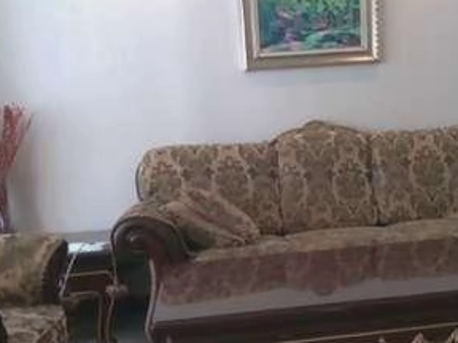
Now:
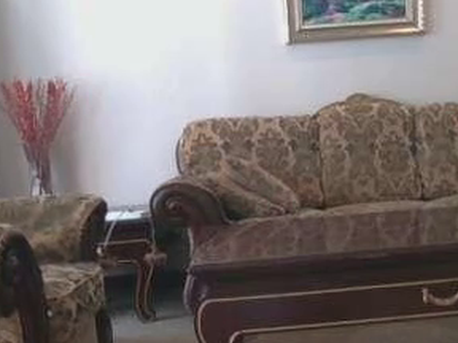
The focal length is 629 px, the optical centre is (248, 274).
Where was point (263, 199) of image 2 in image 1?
[223, 230]
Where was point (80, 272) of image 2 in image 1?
[43, 318]
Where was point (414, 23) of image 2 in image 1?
[369, 51]
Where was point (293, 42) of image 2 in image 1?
[251, 69]
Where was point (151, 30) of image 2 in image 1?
[110, 57]
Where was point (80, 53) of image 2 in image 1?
[37, 78]
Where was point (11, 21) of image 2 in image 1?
out of view
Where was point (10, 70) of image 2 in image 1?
out of view
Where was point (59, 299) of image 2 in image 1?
out of view
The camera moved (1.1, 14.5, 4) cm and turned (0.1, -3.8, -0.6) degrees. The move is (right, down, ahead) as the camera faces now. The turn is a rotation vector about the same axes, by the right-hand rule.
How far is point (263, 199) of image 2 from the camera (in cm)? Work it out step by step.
In image 1: (223, 230)
Lens distortion: small
Without the rotation = (223, 230) rotated by (-0.1, 3.8, 0.6) degrees = (265, 231)
Disparity in y = 231 - 199 = 32 px
Pixels from centre = 231 - 274 = -43 px
Depth = (focal length * move down - pixels from centre * move ahead) / disparity = (629 * 14.5 - (-43) * 4) / 32 = (9120.5 - (-172)) / 32 = 9292.5 / 32 = 290.4 cm
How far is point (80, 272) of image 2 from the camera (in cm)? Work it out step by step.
In image 1: (43, 318)
Lens distortion: small
Without the rotation = (43, 318) rotated by (-0.1, 3.8, 0.6) degrees = (88, 316)
Disparity in y = 316 - 272 = 44 px
Pixels from centre = 316 - 274 = 42 px
Depth = (focal length * move down - pixels from centre * move ahead) / disparity = (629 * 14.5 - 42 * 4) / 44 = (9120.5 - 168) / 44 = 8952.5 / 44 = 203.5 cm
